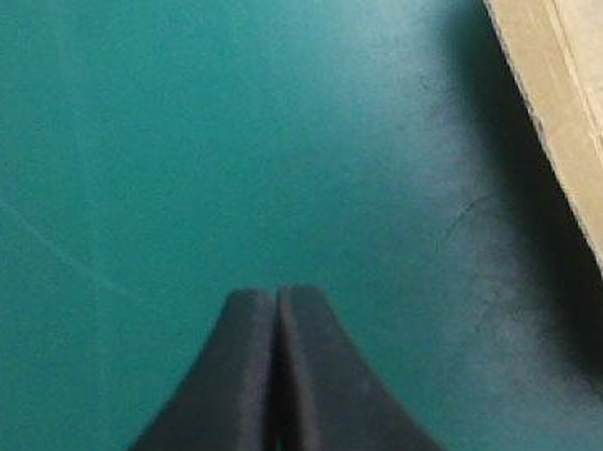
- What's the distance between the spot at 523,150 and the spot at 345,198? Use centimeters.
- 6.5 cm
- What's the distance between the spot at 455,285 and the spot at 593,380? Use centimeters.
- 5.6 cm
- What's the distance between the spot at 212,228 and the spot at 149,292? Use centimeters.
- 3.5 cm
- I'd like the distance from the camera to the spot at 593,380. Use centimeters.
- 29.9 cm
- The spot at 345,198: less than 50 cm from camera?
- yes
